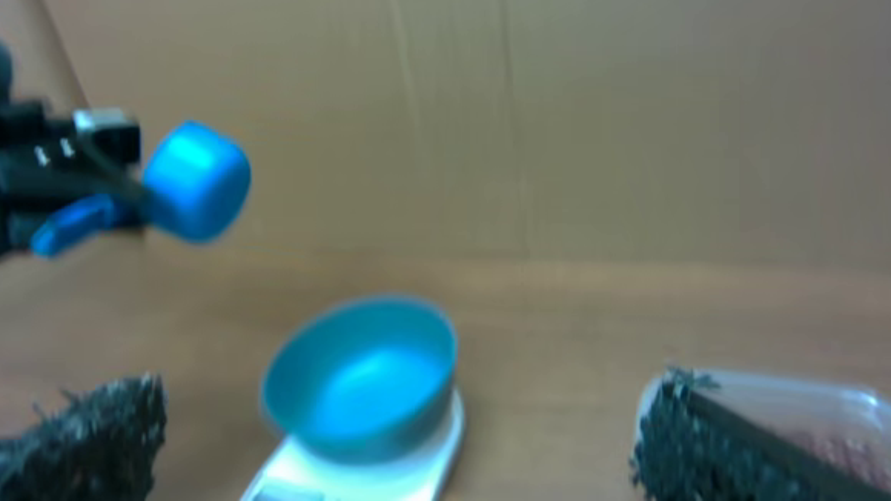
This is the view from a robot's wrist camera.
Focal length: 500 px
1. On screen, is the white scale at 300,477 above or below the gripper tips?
below
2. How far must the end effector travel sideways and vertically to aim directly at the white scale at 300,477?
left 3.8 inches / down 12.0 inches
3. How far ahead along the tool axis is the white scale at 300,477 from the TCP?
approximately 8.8 inches
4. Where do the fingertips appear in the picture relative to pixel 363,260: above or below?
below
